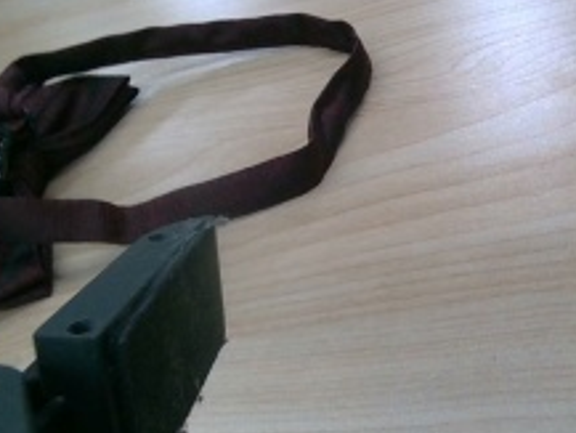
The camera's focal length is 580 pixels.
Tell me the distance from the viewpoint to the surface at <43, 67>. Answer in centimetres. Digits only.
26
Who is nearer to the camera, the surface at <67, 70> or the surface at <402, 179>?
surface at <402, 179>
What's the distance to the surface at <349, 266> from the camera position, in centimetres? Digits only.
16
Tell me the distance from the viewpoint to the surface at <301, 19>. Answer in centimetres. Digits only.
25
